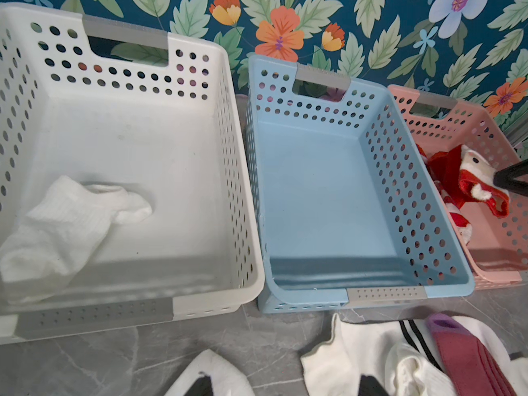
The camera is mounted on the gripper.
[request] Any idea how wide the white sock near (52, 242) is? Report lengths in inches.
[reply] 2.4
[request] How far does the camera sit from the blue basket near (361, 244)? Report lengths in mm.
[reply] 353
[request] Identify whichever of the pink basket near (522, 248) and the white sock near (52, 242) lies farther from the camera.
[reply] pink basket
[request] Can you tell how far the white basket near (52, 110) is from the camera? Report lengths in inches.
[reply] 12.0
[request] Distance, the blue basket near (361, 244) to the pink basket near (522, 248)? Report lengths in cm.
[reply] 26.3
